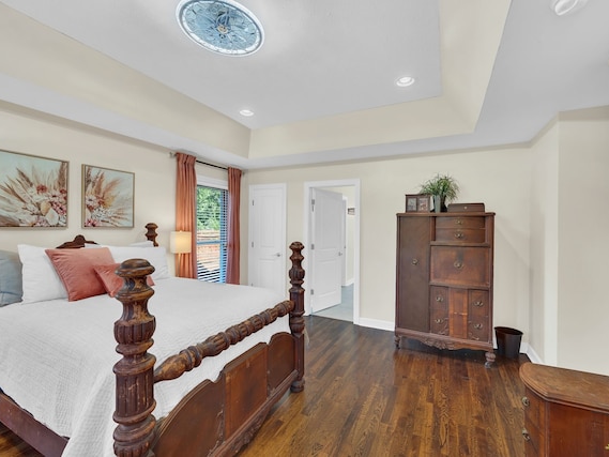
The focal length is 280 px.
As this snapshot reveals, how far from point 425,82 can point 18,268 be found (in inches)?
142

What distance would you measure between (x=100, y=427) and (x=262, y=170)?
3918 millimetres

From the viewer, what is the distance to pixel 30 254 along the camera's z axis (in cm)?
216

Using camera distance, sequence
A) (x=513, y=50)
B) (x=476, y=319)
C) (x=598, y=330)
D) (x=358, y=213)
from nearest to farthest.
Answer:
(x=513, y=50), (x=598, y=330), (x=476, y=319), (x=358, y=213)

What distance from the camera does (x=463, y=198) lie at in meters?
3.28

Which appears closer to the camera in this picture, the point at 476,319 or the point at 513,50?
the point at 513,50

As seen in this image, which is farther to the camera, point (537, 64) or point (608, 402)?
point (537, 64)

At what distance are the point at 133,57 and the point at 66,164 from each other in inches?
50.3

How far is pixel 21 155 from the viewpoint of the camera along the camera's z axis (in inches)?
98.4

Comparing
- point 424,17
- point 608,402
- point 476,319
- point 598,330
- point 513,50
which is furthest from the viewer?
point 476,319

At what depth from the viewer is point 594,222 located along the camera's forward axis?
2075 mm

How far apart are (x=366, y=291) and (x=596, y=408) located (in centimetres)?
278

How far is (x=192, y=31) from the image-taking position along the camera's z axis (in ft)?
6.16

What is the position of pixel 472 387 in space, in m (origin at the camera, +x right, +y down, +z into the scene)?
(1.44, 1.36, 2.29)

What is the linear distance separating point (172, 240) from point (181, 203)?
1.72ft

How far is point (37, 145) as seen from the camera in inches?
102

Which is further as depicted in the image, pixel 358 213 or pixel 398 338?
pixel 358 213

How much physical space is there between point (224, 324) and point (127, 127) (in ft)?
7.80

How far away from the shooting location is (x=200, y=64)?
234 centimetres

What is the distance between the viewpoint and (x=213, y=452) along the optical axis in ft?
4.71

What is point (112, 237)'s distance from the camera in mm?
3148

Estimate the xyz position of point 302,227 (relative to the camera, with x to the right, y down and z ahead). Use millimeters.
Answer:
(-16, -16, 4271)

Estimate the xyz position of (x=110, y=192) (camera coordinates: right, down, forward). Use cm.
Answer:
(-208, -39, 311)
